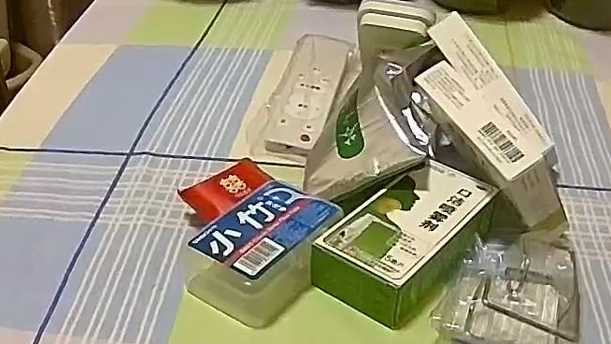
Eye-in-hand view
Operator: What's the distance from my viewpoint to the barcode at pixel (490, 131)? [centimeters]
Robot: 39.1
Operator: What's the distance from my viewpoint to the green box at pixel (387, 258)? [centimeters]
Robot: 35.9
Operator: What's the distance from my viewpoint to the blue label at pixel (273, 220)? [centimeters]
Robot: 38.0
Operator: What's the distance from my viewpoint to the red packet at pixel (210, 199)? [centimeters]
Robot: 41.3
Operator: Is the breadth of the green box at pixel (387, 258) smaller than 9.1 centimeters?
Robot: Yes.
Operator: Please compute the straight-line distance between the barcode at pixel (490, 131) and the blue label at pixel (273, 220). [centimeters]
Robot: 13.5
